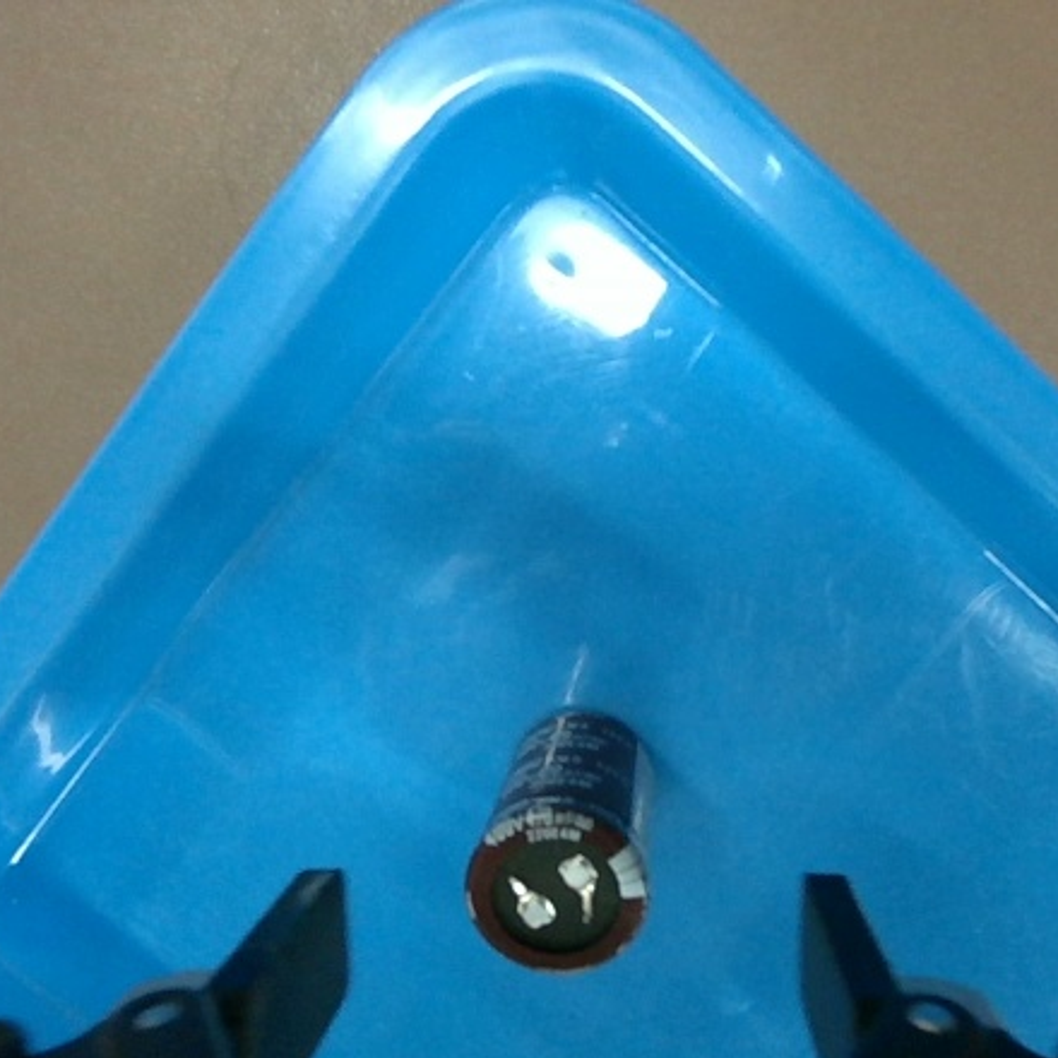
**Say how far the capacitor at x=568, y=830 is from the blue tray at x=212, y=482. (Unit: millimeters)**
91 millimeters

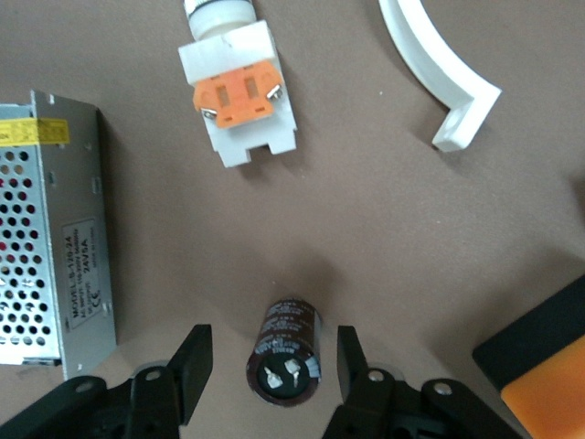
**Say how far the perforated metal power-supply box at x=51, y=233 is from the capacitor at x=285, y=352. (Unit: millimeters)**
105 millimeters

